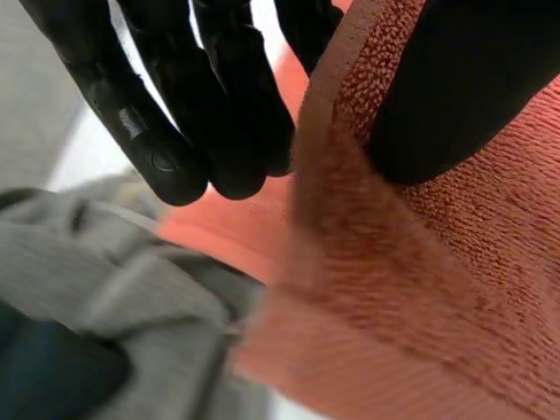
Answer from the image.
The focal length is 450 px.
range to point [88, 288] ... 264 millimetres
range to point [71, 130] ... 615 millimetres
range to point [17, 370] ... 211 millimetres
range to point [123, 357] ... 247 millimetres
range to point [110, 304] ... 243 millimetres
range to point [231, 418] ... 250 millimetres
